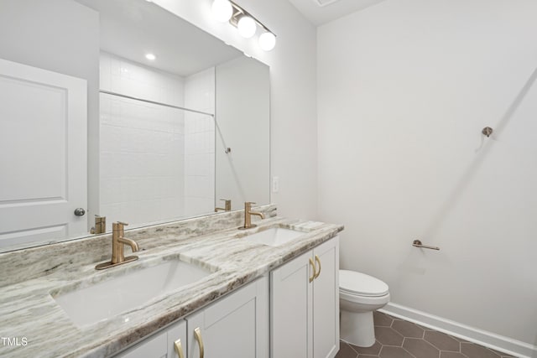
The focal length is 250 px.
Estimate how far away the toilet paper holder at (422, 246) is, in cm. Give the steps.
Opposite edges: (412, 242), (439, 250)
Real size ≈ 21.5 cm
Size in pixels = sqrt((439 - 412)^2 + (250 - 242)^2) = 28 px
Distance = focal length * real size / size in pixels = 250 * 21.5 / 28 = 192.0 cm
